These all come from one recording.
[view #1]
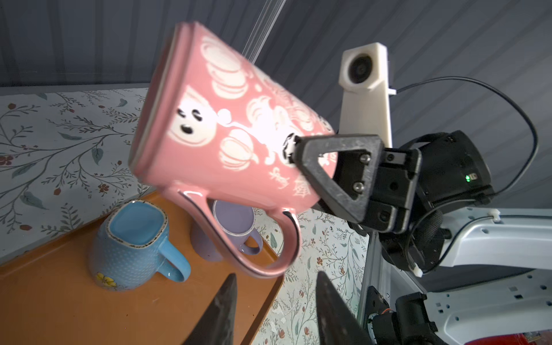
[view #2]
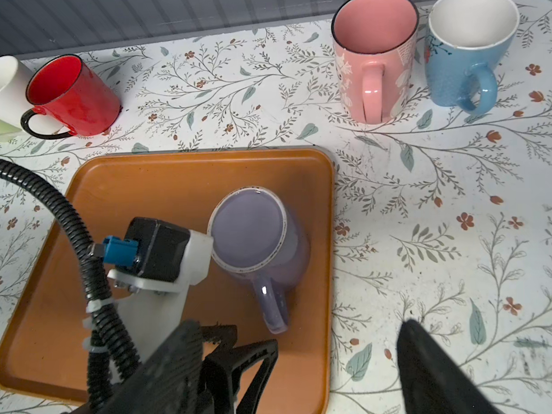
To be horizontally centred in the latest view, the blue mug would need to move left.
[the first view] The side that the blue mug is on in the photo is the left.
